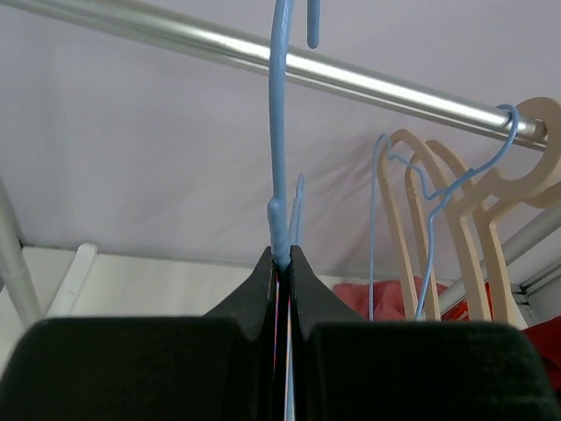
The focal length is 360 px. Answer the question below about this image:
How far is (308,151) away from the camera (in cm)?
53.9

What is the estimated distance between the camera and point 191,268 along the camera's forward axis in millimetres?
711

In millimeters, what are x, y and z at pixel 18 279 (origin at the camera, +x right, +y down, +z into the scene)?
(-273, 72, 377)

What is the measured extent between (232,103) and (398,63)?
215mm

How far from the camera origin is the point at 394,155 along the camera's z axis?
51.8 cm

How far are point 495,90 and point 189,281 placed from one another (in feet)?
1.95

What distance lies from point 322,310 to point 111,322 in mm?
55

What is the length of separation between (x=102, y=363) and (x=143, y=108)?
18.94 inches

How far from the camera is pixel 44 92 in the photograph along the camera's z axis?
43.6 centimetres

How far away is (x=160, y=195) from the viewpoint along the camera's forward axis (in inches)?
22.96

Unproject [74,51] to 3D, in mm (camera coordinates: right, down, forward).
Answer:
(-229, -177, 402)

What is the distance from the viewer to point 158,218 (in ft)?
2.06

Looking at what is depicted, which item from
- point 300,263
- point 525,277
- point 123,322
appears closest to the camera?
point 123,322

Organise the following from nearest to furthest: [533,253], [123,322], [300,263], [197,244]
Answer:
[123,322], [300,263], [197,244], [533,253]

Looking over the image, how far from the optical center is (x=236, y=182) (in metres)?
0.57

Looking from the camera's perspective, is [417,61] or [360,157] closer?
[417,61]

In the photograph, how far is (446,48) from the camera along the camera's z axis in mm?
431

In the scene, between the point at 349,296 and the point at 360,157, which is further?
the point at 349,296

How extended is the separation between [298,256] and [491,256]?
0.26 meters

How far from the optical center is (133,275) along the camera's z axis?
2.193ft

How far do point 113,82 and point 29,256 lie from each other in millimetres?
395

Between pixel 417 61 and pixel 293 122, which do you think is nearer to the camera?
pixel 417 61

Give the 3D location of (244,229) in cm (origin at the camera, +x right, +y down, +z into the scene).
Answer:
(-6.6, 3.5, 67.0)
